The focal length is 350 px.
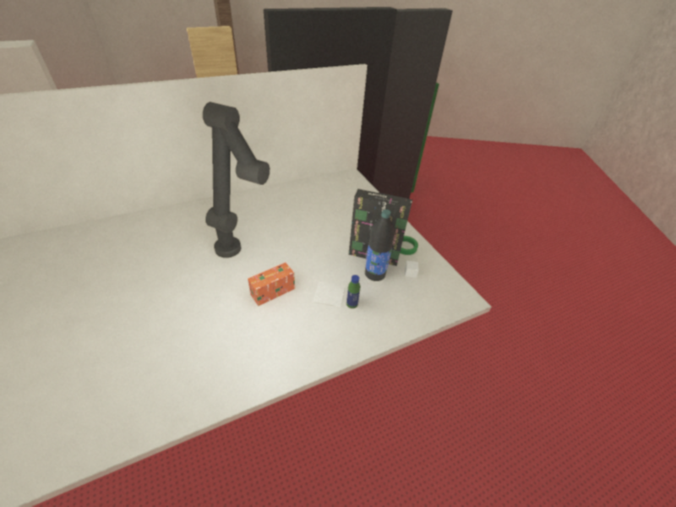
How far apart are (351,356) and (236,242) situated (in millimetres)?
688

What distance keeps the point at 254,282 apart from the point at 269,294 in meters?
0.076

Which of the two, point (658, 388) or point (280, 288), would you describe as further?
point (658, 388)

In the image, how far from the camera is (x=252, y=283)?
123.4 centimetres

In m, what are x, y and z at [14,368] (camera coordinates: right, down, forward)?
(-0.979, 0.349, 1.058)

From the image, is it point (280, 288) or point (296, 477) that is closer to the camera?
point (280, 288)

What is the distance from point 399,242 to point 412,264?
0.376ft

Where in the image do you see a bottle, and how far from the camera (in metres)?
[353, 292], 1.231 metres

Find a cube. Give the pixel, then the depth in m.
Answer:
[411,269], 1.398 m

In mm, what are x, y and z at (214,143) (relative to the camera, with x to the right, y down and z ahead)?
(-429, -382, 1211)

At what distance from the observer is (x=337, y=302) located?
1.307m

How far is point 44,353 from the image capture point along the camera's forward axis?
43.28 inches

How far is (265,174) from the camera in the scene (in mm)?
1252

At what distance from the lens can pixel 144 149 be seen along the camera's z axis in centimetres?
149.1

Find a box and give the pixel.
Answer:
[271,283]

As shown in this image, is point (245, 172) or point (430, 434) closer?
point (245, 172)

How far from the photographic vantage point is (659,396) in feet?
6.565

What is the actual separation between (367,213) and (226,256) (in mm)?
606

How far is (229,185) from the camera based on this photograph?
1.304m

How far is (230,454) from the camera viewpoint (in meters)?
1.669
